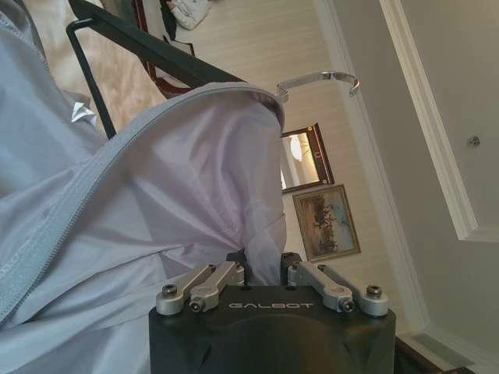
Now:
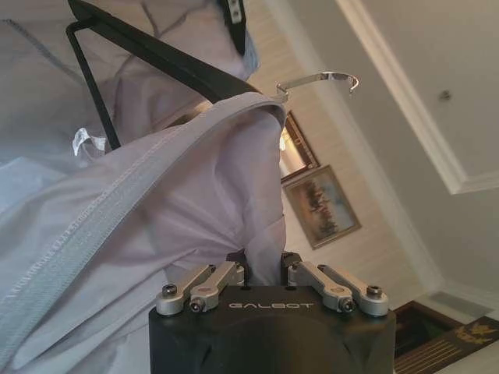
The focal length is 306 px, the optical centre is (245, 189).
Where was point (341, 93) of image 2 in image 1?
[370, 117]
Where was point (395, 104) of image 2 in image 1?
[422, 139]
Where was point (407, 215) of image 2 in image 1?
[408, 251]
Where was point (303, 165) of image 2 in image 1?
[317, 179]
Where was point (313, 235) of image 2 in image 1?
[312, 249]
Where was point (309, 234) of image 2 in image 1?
[309, 247]
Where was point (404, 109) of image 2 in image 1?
[429, 146]
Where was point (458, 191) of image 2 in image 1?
[465, 237]
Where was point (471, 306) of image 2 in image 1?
[453, 354]
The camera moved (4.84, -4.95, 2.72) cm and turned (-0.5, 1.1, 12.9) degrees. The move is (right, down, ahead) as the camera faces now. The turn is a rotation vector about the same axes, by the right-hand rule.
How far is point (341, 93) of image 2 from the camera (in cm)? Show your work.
In image 1: (370, 117)
Lens distortion: small
With the camera's turn undone = (370, 117) rotated by (0.5, -1.1, -12.9) degrees = (344, 89)
Shift in y = 89 - 93 = -4 px, too small to triangulate
Depth ≈ 362.3 cm
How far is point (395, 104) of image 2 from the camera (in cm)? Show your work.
In image 1: (422, 139)
Lens distortion: small
With the camera's turn undone = (422, 139) rotated by (0.5, -1.1, -12.9) degrees = (399, 100)
Shift in x = 399 - 395 = 4 px, too small to triangulate
Depth ≈ 275.9 cm
